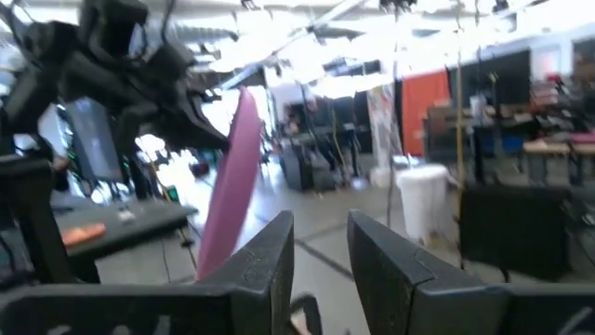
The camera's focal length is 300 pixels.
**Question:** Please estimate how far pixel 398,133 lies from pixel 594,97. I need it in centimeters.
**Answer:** 255.0 cm.

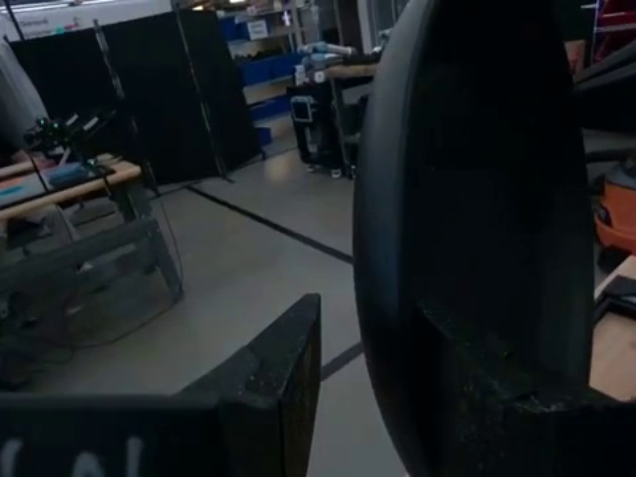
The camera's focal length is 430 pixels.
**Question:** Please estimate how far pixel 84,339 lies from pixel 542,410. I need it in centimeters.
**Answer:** 277.6 cm.

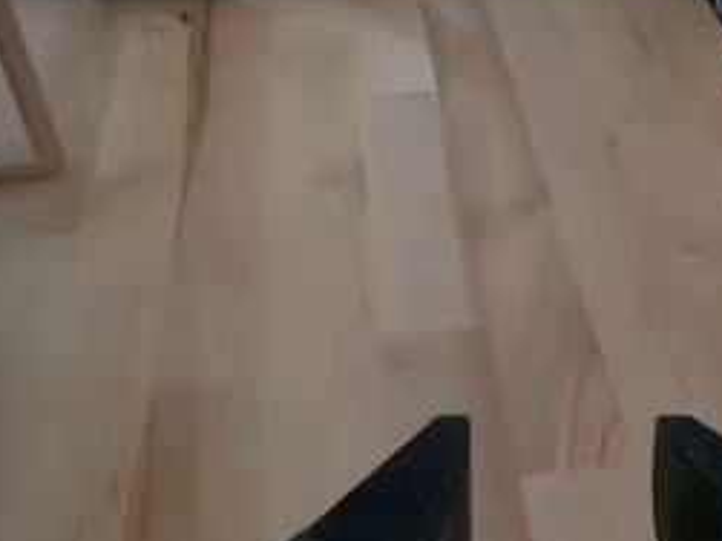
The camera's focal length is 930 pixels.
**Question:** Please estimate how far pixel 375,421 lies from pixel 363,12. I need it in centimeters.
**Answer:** 34.2 cm.

